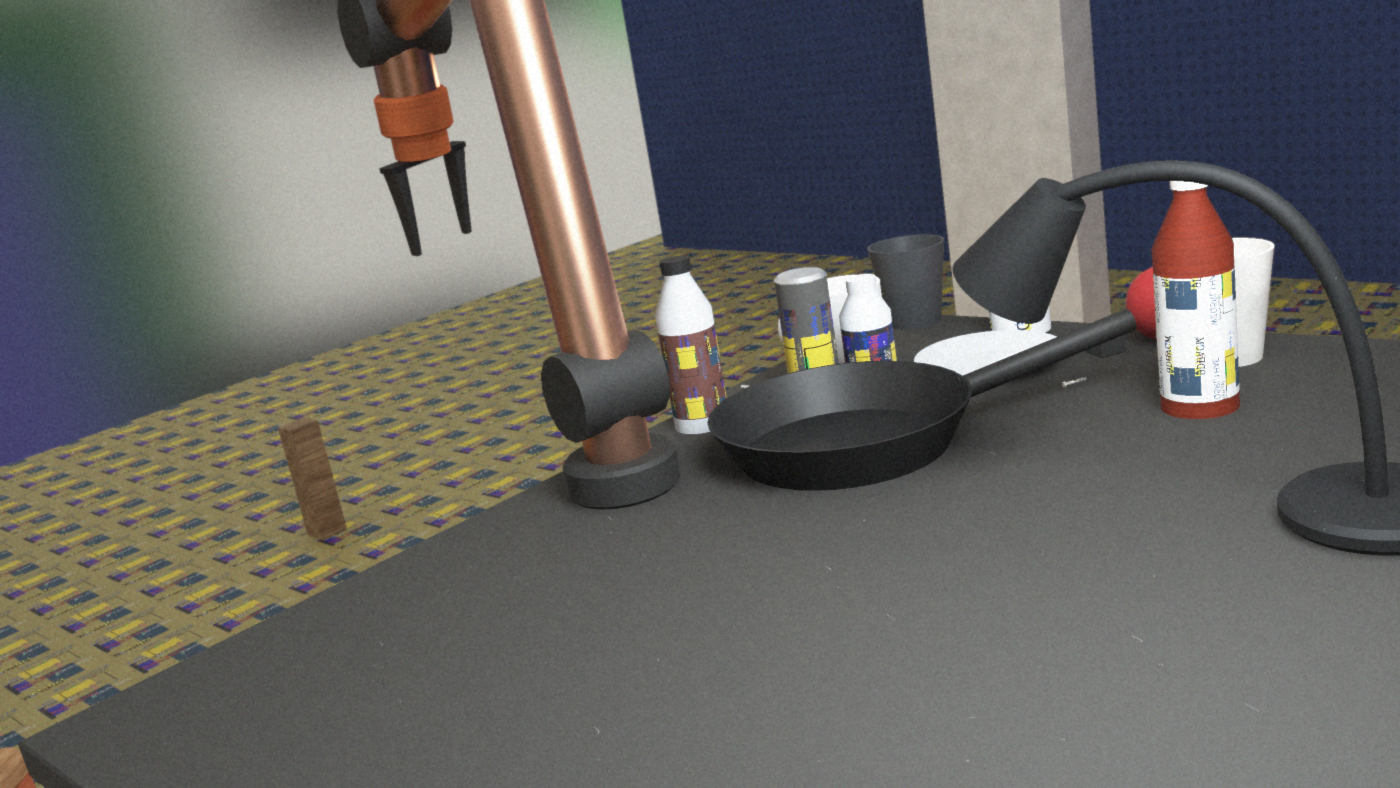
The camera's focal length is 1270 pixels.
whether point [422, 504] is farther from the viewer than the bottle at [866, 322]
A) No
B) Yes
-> B
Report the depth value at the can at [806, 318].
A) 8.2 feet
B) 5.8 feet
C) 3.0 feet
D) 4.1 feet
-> D
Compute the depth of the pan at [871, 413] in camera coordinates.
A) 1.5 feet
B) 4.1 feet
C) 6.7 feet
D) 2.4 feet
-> B
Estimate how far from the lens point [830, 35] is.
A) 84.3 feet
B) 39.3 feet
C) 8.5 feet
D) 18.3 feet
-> D
